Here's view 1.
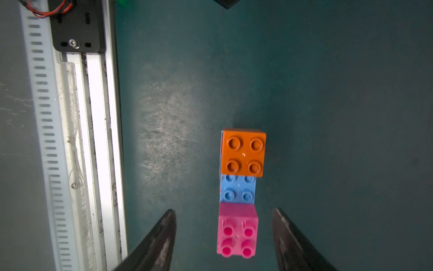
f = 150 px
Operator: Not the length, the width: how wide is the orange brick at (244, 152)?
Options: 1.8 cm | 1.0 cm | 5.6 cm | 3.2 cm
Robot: 3.2 cm
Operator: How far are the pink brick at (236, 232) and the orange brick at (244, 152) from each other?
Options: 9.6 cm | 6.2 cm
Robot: 6.2 cm
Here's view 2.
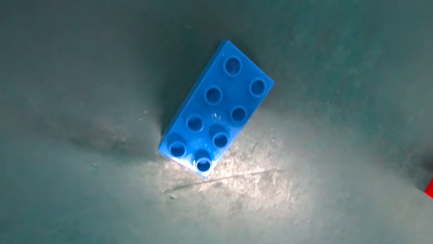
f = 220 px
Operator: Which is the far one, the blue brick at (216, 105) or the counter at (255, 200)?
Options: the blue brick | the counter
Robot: the counter
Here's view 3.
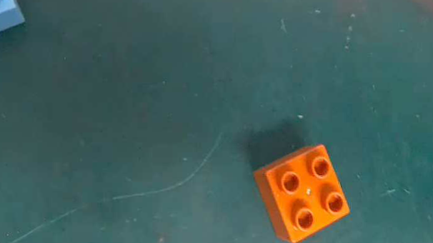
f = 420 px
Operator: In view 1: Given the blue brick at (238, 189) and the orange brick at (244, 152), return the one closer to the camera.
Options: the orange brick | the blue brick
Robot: the orange brick
